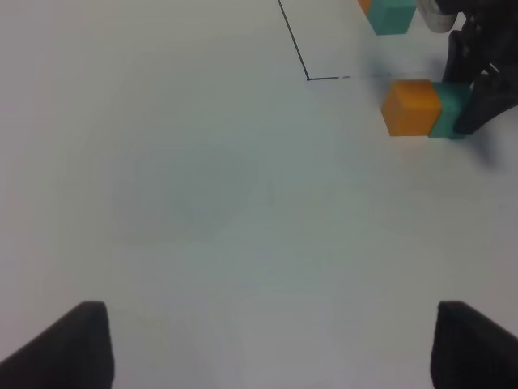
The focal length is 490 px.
the orange cube at column 410, row 109 left/right of gripper: right
the teal-green cube at column 454, row 95 left-right offset: right by 18.3 cm
distance from camera to the orange cube at column 410, row 109: 46.8 cm
fingertips to the teal-green cube at column 454, row 95 along approach axis: 37.3 cm
